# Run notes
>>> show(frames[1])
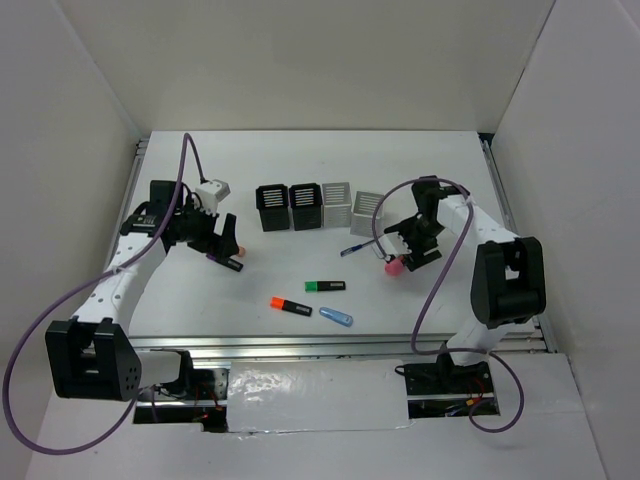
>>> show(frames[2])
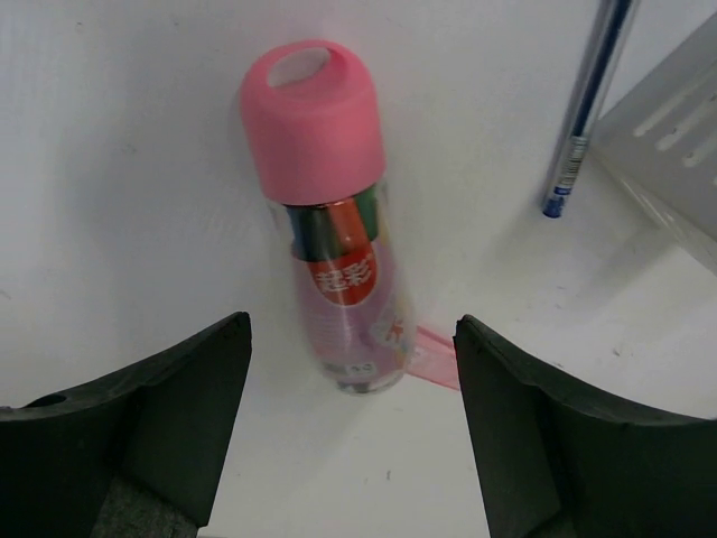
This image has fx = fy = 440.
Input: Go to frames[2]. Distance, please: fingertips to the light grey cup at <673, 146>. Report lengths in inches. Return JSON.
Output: {"answer_in": 4.8}
